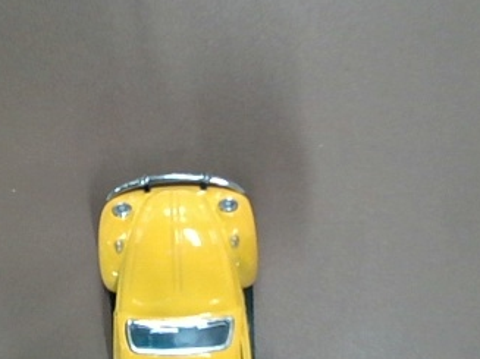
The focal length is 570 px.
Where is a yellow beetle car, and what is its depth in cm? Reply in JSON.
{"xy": [176, 245], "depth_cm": 15.7}
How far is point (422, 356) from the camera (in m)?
0.186
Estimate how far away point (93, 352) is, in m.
0.187
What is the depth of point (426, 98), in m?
0.173
